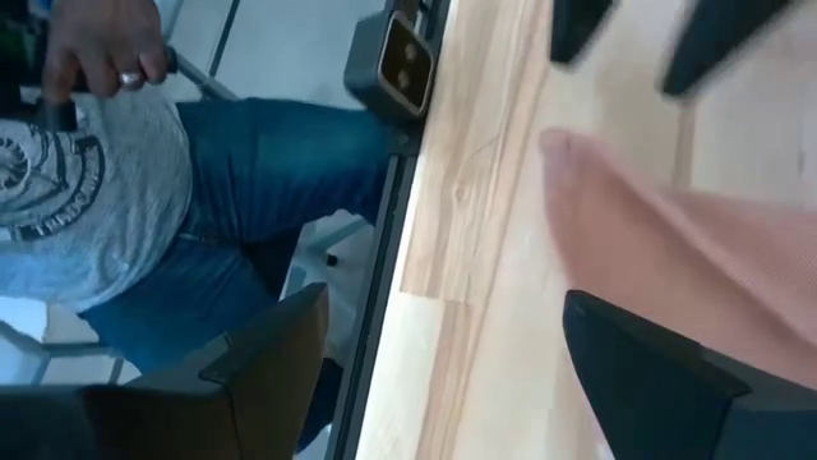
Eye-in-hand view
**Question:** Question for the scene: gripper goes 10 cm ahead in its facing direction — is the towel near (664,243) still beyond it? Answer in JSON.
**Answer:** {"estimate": false}

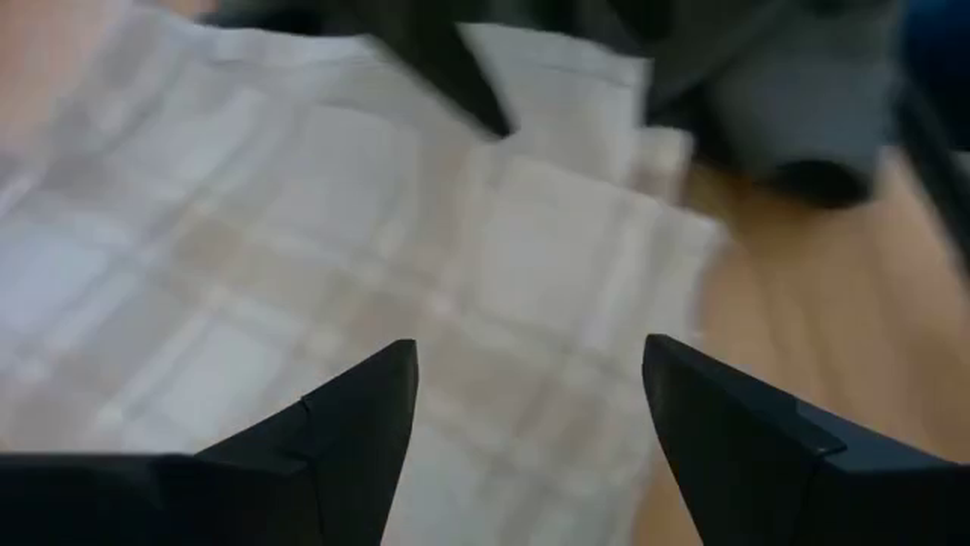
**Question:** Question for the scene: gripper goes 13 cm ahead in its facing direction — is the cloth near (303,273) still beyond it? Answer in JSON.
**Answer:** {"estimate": false}

